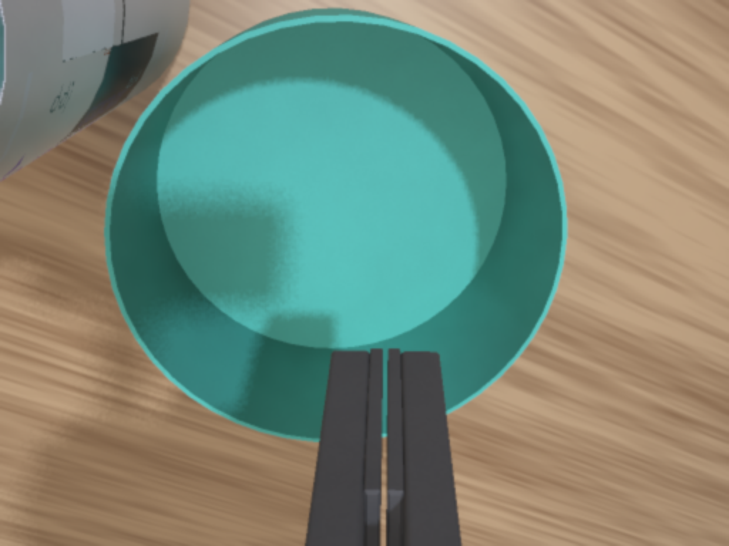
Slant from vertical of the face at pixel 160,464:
90°
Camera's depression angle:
64°
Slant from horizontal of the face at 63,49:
90°
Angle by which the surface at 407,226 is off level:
0°
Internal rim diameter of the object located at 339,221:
111 millimeters
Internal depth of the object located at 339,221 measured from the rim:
48 millimeters
